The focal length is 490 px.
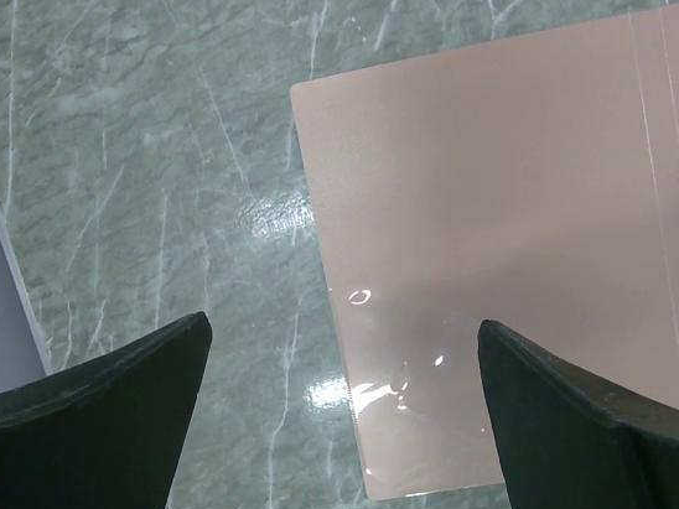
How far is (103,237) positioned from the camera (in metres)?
0.372

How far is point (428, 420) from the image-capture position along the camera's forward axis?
34.5cm

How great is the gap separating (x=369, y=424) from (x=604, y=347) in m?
0.175

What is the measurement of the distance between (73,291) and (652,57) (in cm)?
44.8

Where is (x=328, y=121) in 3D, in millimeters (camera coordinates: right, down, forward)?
(-7, -94, 347)

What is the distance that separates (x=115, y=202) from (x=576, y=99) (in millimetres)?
339

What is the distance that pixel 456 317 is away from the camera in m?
0.340

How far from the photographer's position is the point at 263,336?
0.359 m

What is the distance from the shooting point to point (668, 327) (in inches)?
12.66

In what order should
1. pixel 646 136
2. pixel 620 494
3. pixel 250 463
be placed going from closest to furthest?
pixel 620 494 < pixel 646 136 < pixel 250 463

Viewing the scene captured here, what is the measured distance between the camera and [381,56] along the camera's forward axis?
342 millimetres

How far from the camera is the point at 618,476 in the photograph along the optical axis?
0.215 feet

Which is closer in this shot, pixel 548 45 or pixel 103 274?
pixel 548 45

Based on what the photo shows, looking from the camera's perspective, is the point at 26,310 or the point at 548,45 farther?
the point at 26,310

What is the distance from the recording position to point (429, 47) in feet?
1.107

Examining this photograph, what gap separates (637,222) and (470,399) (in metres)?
0.169

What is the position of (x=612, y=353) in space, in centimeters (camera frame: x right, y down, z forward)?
(19.1, 6.9, 32.7)

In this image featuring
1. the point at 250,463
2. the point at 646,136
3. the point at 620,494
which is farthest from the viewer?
the point at 250,463

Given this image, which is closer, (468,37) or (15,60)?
(468,37)

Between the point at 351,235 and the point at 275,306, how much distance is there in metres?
0.076

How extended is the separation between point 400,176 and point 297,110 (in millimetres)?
87

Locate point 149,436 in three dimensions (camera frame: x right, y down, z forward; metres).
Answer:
(-0.043, 0.041, 0.110)

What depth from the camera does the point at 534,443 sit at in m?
0.098
